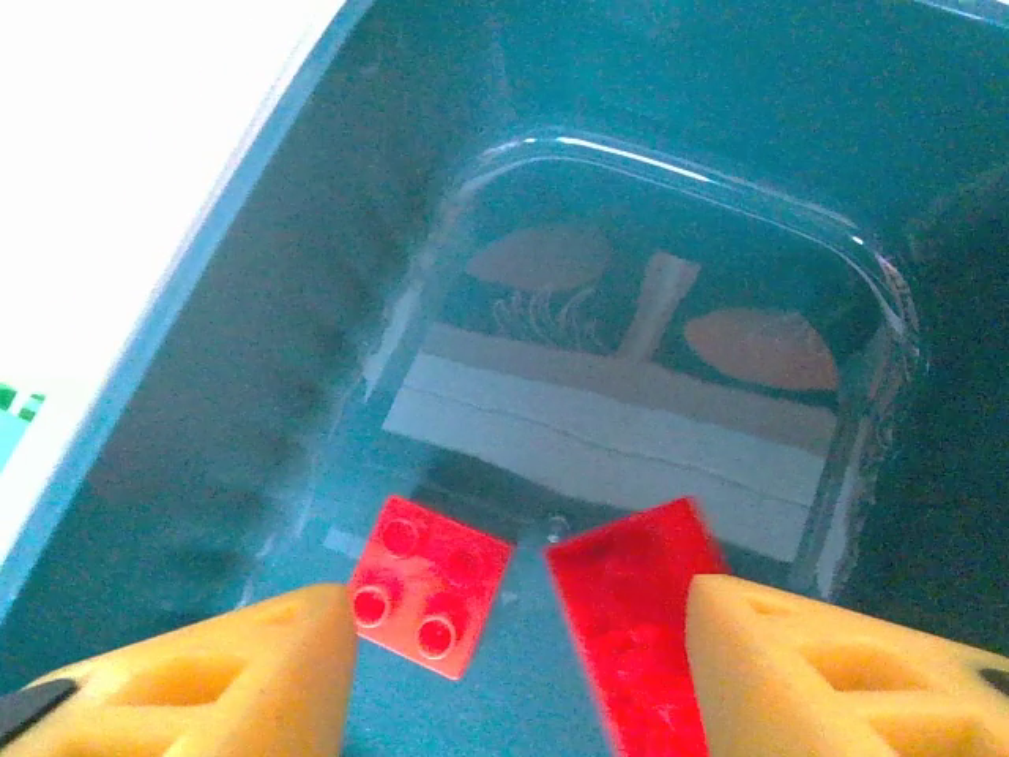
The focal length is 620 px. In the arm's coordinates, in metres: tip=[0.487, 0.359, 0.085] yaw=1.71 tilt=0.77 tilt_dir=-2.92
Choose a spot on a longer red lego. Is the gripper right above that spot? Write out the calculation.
Longer red lego: pixel (639, 623)
Where the gripper would land: (536, 602)
Offset right in the picture ~ 0.022 m
Offset up in the picture ~ -0.004 m
Picture right, in the arm's axes = (cos(yaw), sin(yaw)) = (cos(1.71), sin(1.71)) = (-0.139, 0.990)
Picture up, in the arm's axes = (-sin(yaw), cos(yaw)) = (-0.990, -0.139)
Move = offset right * picture right + offset up * picture up = 0.022 * (-0.139, 0.990) + (-0.004) * (-0.990, -0.139) = (0.001, 0.022) m
New position = tip + move = (0.487, 0.359) + (0.001, 0.022) = (0.488, 0.381) m
Distance to move = sqrt(0.001**2 + 0.022**2) = 0.022 m
Lined up (within 0.02 m)? 0.022 >= 0.02, so no
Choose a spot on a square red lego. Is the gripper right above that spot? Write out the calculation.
Square red lego: pixel (429, 587)
Where the gripper would land: (536, 602)
Offset right in the picture ~ -0.024 m
Offset up in the picture ~ 0.004 m
Picture right, in the arm's axes = (cos(yaw), sin(yaw)) = (cos(1.71), sin(1.71)) = (-0.139, 0.990)
Picture up, in the arm's axes = (-sin(yaw), cos(yaw)) = (-0.990, -0.139)
Move = offset right * picture right + offset up * picture up = -0.024 * (-0.139, 0.990) + 0.004 * (-0.990, -0.139) = (-0.001, -0.024) m
New position = tip + move = (0.487, 0.359) + (-0.001, -0.024) = (0.486, 0.335) m
Distance to move = sqrt((-0.001)**2 + (-0.024)**2) = 0.024 m
Lined up (within 0.02 m)? 0.024 >= 0.02, so no
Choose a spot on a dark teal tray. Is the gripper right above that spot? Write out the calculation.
Dark teal tray: pixel (205, 426)
Where the gripper would land: (536, 602)
Offset right in the picture ~ -0.068 m
Offset up in the picture ~ 0.037 m
Picture right, in the arm's axes = (cos(yaw), sin(yaw)) = (cos(1.71), sin(1.71)) = (-0.139, 0.990)
Picture up, in the arm's axes = (-sin(yaw), cos(yaw)) = (-0.990, -0.139)
Move = offset right * picture right + offset up * picture up = -0.068 * (-0.139, 0.990) + 0.037 * (-0.990, -0.139) = (-0.027, -0.072) m
New position = tip + move = (0.487, 0.359) + (-0.027, -0.072) = (0.460, 0.287) m
Distance to move = sqrt((-0.027)**2 + (-0.072)**2) = 0.077 m
Lined up (within 0.02 m)? 0.077 >= 0.02, so no
